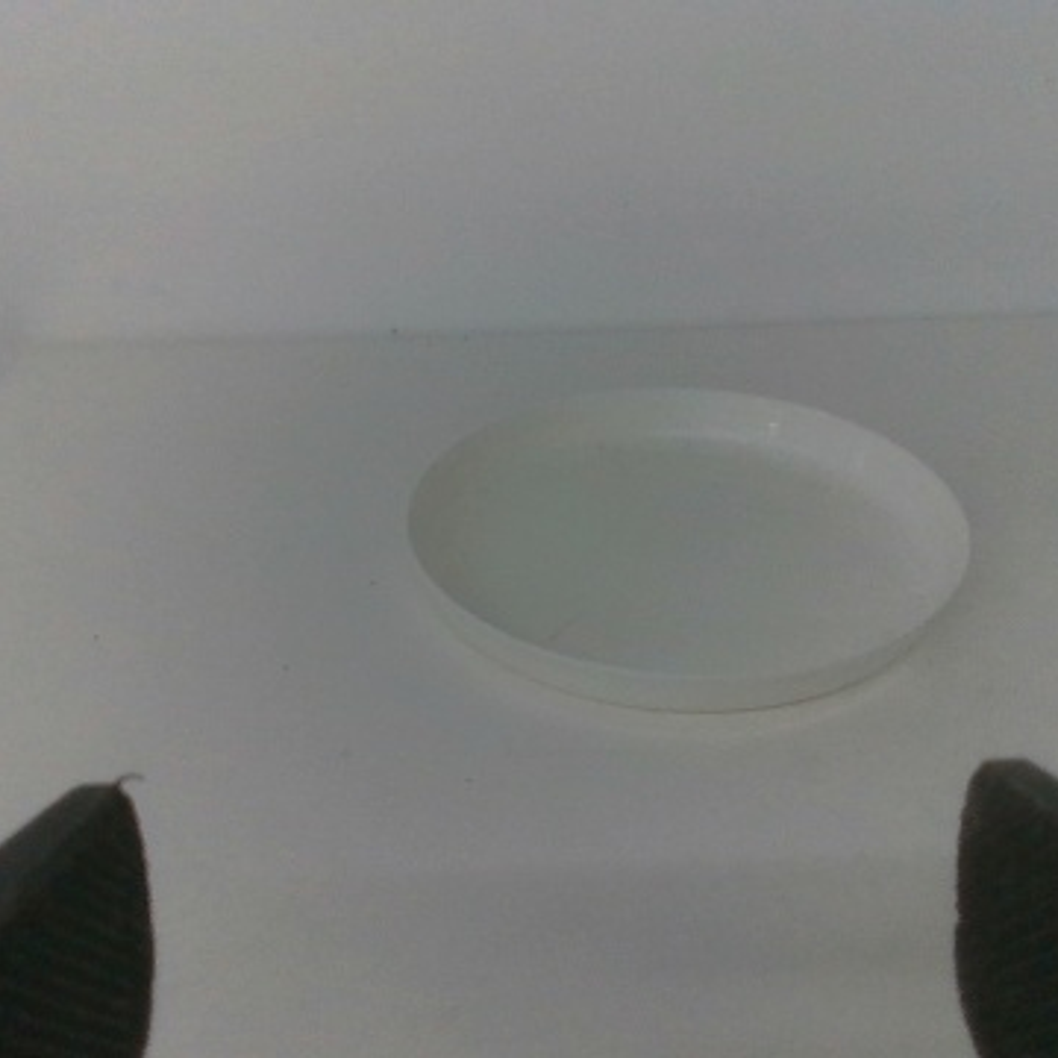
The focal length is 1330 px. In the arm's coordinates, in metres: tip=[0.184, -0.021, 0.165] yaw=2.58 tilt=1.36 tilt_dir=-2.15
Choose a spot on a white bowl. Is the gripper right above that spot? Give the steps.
White bowl: at (689, 545)
Where the gripper would land: below the picture
Gap right in the picture ≈ 0.064 m
Gap up in the picture ≈ 0.299 m
Picture right, in the arm's axes = (cos(yaw), sin(yaw)) = (cos(2.58), sin(2.58)) = (-0.846, 0.533)
Picture up, in the arm's axes = (-sin(yaw), cos(yaw)) = (-0.533, -0.846)
Move = gap right × picture right + gap up × picture up = 0.064 × (-0.846, 0.533) + 0.299 × (-0.533, -0.846) = (-0.214, -0.219) m
Target = tip + move = (0.184, -0.021) + (-0.214, -0.219) = (-0.030, -0.240) m
Distance to move = √((-0.214)² + (-0.219)²) = 0.306 m
Lined up (within 0.02 m)? 0.306 ≥ 0.02, so no
